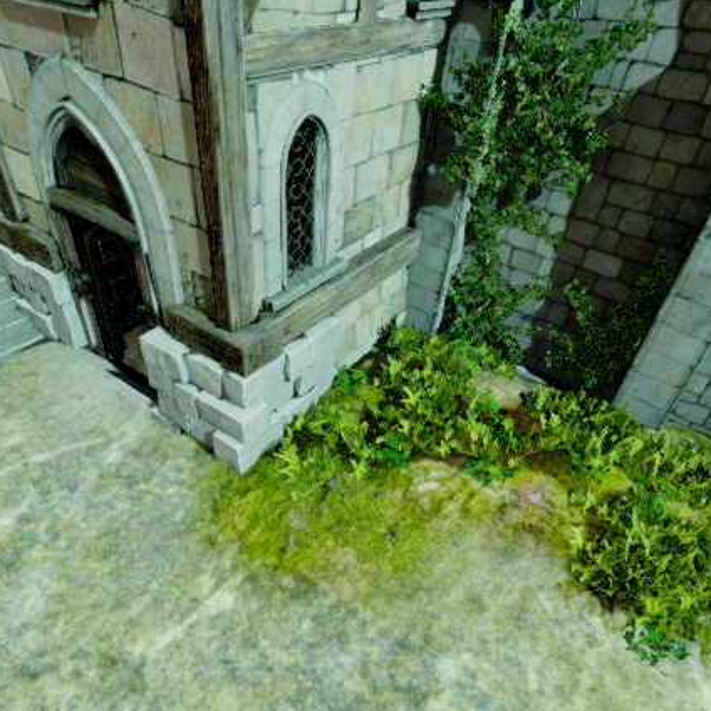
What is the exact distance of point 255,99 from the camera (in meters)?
5.16

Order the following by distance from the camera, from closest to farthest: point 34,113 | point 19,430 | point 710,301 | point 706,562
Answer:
point 706,562 < point 34,113 < point 710,301 < point 19,430

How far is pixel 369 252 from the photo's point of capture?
26.0 feet

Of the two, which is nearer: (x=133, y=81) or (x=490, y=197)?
(x=133, y=81)

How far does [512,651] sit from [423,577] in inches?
44.6

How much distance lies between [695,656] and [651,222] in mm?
5176

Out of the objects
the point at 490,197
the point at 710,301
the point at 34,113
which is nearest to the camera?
the point at 34,113

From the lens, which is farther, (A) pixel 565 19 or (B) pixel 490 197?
(B) pixel 490 197

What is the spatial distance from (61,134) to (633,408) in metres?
8.17

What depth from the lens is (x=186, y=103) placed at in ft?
16.2

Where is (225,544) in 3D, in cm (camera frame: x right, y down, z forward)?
(-152, 221, 604)

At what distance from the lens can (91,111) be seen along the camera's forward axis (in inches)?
225

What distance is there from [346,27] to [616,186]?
4.04m

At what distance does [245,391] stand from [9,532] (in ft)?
10.4

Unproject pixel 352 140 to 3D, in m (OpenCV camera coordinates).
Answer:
(-0.04, -2.56, 6.69)

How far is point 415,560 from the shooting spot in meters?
5.95

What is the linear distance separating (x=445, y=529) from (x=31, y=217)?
7.13m

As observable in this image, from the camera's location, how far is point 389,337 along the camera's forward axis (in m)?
8.64

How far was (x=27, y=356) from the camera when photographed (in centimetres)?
832

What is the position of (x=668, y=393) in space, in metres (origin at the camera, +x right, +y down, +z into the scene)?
(4.28, 0.55, 7.44)

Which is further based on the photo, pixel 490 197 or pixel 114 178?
pixel 490 197

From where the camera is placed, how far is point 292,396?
7.14m

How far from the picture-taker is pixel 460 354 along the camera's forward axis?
28.8 ft
